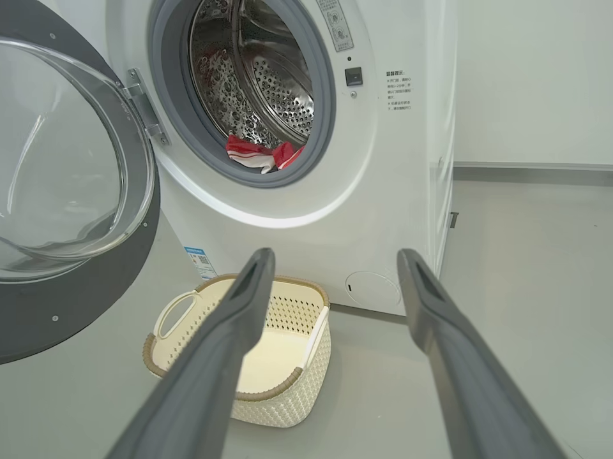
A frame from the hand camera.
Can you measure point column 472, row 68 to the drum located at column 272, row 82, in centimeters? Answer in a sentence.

Measured in 3D, the distance from point column 472, row 68 to the drum located at column 272, row 82 is 50.7 cm.

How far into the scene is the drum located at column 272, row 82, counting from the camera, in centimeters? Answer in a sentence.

The depth of the drum located at column 272, row 82 is 67.5 cm.

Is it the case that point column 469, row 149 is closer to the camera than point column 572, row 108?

No

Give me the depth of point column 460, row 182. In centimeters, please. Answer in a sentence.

In this image, the depth of point column 460, row 182 is roughly 95.5 cm.

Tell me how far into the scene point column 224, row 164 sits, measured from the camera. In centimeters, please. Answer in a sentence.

The camera's distance to point column 224, row 164 comes out to 56.0 cm.

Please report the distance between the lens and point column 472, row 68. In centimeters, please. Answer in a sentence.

Seen from the camera, point column 472, row 68 lies at a depth of 76.3 cm.

